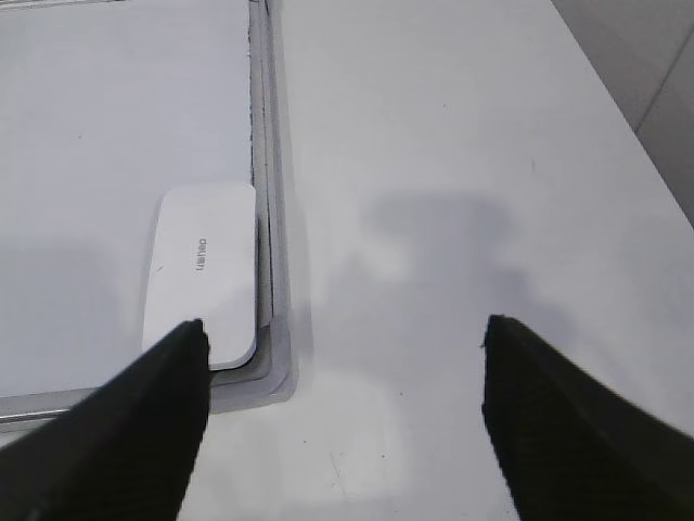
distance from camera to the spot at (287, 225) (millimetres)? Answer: approx. 369mm
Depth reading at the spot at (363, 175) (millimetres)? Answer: approx. 399mm
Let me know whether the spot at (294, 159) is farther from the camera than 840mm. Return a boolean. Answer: false
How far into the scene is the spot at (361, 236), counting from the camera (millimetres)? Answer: approx. 364mm
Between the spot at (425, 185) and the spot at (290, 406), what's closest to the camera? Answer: the spot at (290, 406)
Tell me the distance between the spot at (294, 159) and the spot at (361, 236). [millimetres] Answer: approx. 89mm
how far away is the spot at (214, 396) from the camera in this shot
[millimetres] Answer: approx. 282mm
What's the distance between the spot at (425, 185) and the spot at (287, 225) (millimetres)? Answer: approx. 106mm
